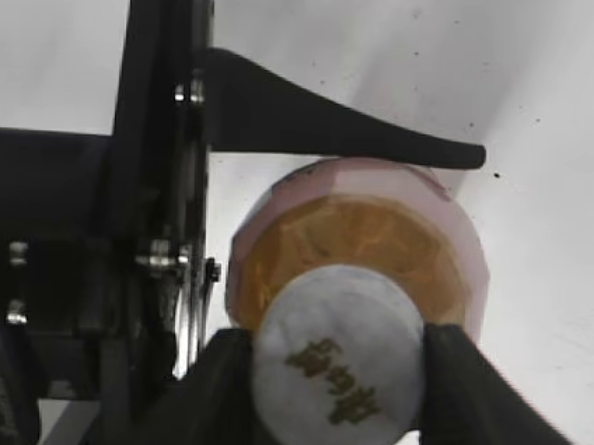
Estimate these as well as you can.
Prompt: Estimate the camera's range to the round grey-white cap near (x=339, y=364).
Response: I'd estimate 11 cm.

Prompt: the depth at pixel (x=189, y=153)?
Response: The depth is 16 cm.

Prompt: Report the point-to-point distance between pixel (x=153, y=384) and the round grey-white cap near (x=339, y=364).
Response: Straight line: 8 cm.

Prompt: Are the camera and pixel (x=268, y=108) separated by more than 30 cm? Answer yes or no.
Response: No.

